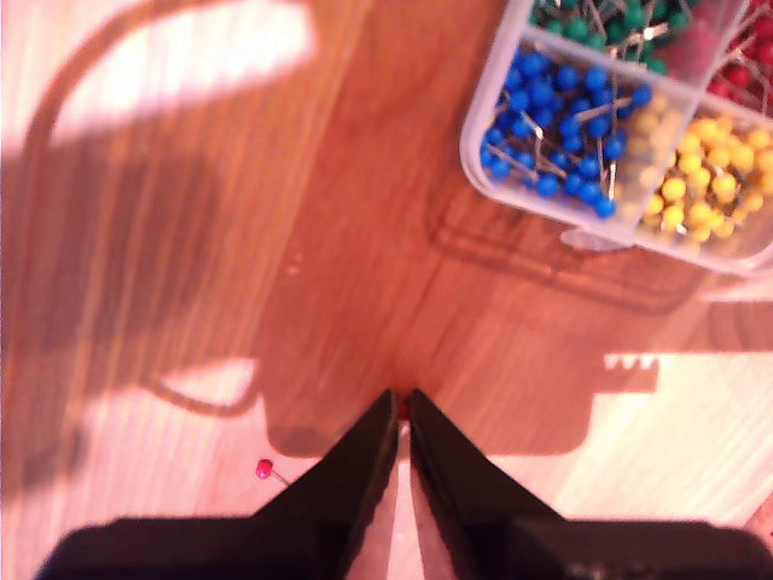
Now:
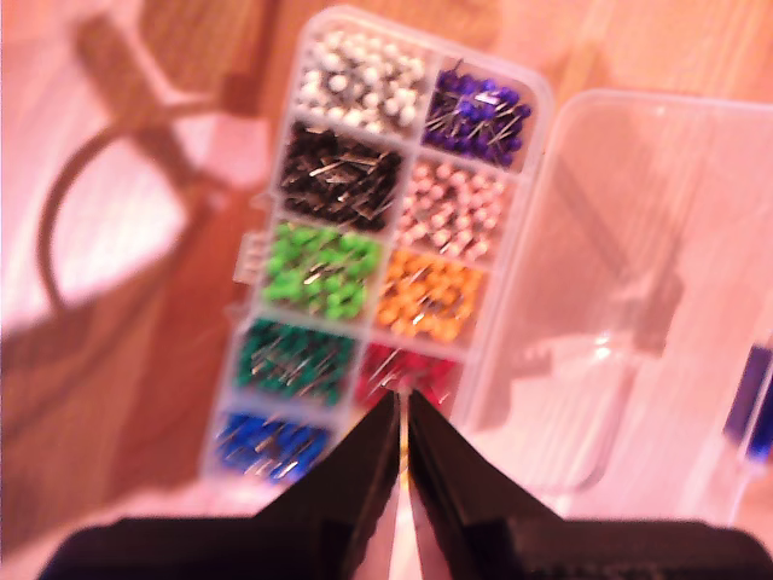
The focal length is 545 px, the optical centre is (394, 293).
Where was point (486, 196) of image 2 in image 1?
out of view
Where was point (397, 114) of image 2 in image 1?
out of view
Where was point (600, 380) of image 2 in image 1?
out of view
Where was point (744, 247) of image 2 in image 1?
out of view
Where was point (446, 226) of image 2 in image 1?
out of view
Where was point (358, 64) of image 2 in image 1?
out of view
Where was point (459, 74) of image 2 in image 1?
out of view
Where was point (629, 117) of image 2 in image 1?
out of view
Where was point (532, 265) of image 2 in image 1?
out of view
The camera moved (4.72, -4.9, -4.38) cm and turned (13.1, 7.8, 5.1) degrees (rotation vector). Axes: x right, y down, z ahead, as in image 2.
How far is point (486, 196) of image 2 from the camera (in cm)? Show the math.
In image 1: out of view, so can't triangulate
Estimated depth ≈ 15.1 cm
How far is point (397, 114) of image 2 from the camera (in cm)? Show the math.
In image 1: out of view, so can't triangulate
Estimated depth ≈ 14.4 cm
